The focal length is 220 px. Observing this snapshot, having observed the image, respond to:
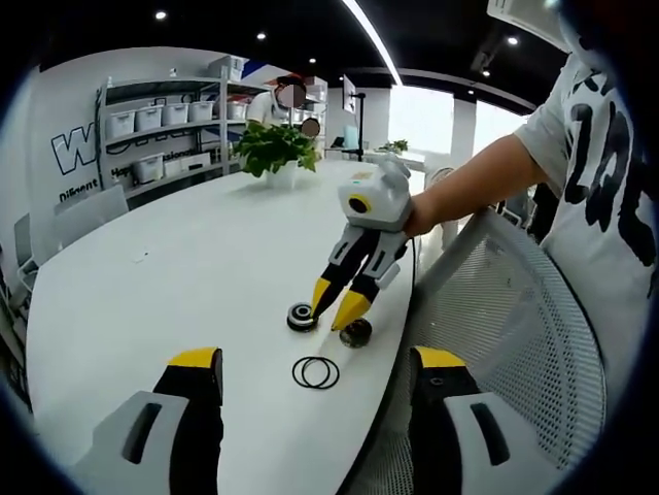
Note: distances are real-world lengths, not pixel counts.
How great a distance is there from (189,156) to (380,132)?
4396 mm

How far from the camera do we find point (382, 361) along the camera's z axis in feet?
0.798

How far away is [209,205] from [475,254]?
826mm

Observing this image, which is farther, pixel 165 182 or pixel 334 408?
pixel 165 182

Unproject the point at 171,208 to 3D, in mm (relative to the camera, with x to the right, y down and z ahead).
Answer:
(-638, -175, 731)

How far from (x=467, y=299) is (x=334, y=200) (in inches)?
24.53

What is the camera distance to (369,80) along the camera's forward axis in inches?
164.60

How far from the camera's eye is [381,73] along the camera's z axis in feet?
12.095

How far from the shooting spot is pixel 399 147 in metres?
3.612

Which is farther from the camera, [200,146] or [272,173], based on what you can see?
[200,146]

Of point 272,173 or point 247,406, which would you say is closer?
point 247,406

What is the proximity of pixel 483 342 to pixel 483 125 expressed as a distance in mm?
5795

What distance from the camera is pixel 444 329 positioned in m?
0.246

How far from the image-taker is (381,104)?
14.546ft

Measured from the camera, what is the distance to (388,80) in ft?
13.078

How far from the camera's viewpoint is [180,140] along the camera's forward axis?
6.841ft

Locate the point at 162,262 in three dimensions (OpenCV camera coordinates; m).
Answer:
(-0.377, 0.026, 0.402)
